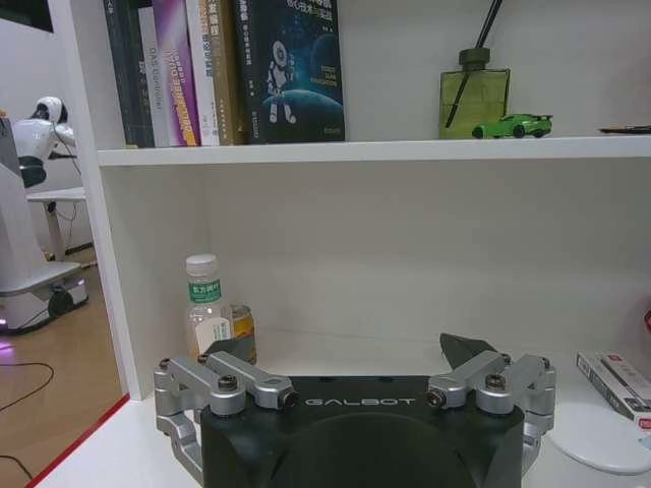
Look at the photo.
[INFO] the point at <585, 371> distance to camera: 583 mm
[INFO] direct distance the point at <439, 295>–the point at <404, 252>: 94 mm
[INFO] distance camera to the point at <441, 365>: 622 mm
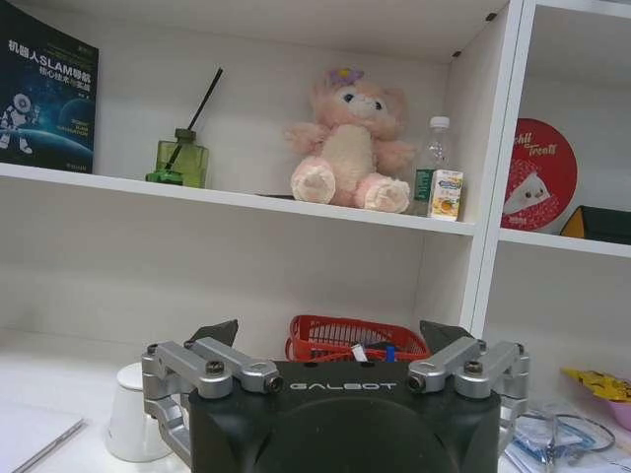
[INFO] the point at <591, 288> distance to camera: 821 mm
[INFO] direct distance the point at <390, 33>–the point at <419, 39>: 56 mm
[INFO] distance camera to the point at <419, 39>: 694 mm
